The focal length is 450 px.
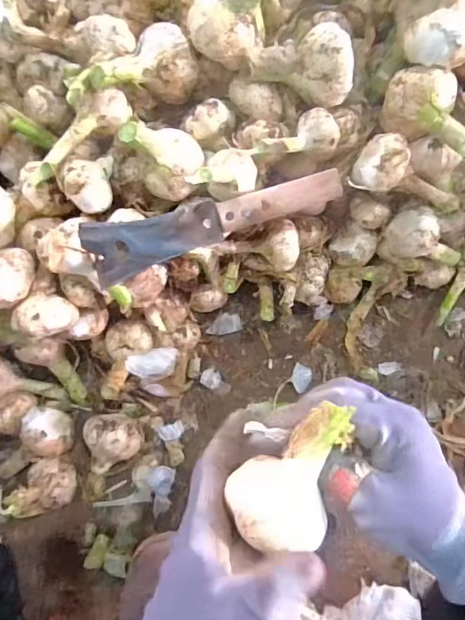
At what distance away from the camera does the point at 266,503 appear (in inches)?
9.35

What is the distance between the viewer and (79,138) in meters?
0.407

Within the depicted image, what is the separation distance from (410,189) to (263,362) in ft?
0.804

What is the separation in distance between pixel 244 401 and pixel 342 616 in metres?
0.237

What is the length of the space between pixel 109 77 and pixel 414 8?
11.00 inches

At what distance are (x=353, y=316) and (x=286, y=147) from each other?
0.717 feet

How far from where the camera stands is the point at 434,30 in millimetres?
365

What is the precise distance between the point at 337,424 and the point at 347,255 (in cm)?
28.1

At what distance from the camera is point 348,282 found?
49.1cm

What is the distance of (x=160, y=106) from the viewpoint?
448 millimetres

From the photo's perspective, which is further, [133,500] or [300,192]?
[133,500]

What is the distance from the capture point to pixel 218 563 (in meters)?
0.232

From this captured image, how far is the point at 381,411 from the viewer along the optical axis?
0.846 ft

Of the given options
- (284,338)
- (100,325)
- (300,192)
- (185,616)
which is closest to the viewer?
(185,616)

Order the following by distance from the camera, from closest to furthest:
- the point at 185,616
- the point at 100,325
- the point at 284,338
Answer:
the point at 185,616 → the point at 100,325 → the point at 284,338

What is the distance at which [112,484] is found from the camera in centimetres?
51.1

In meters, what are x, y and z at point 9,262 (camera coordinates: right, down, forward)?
(-0.204, -0.044, 0.413)

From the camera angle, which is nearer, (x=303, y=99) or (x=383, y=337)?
(x=303, y=99)

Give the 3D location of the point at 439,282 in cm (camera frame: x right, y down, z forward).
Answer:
(22.8, -3.0, 48.8)

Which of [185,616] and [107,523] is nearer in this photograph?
[185,616]

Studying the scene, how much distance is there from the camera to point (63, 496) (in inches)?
19.45

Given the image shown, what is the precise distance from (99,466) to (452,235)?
0.461 meters

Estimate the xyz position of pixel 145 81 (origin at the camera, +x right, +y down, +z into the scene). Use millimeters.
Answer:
(-80, -209, 410)
